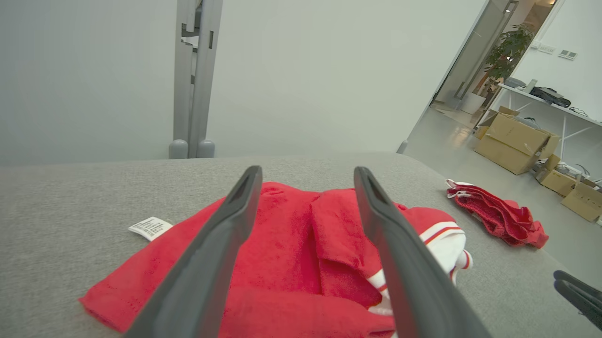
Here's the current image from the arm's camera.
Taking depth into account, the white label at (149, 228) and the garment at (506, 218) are 503 mm apart.
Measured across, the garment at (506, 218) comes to 56 mm.
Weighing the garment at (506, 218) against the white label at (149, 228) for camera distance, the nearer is the white label.
